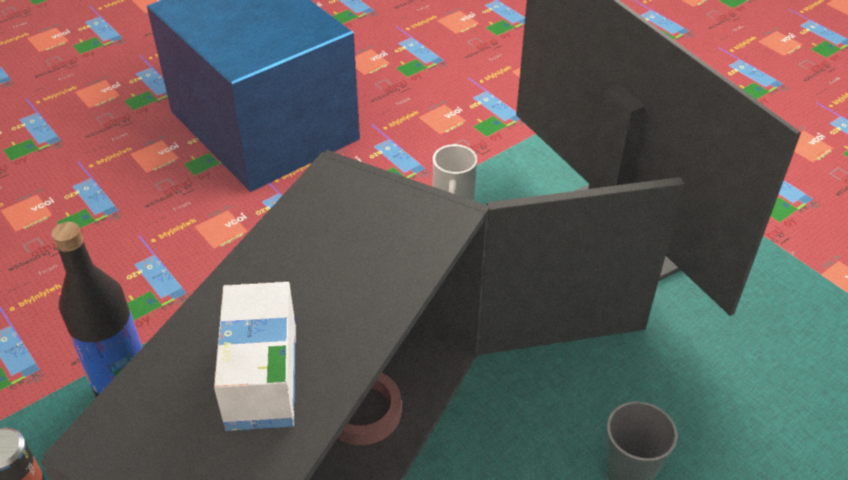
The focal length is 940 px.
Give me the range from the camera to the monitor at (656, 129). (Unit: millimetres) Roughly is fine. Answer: 1252
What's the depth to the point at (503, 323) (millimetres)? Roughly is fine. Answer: 1266
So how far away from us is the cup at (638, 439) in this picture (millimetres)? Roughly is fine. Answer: 1175
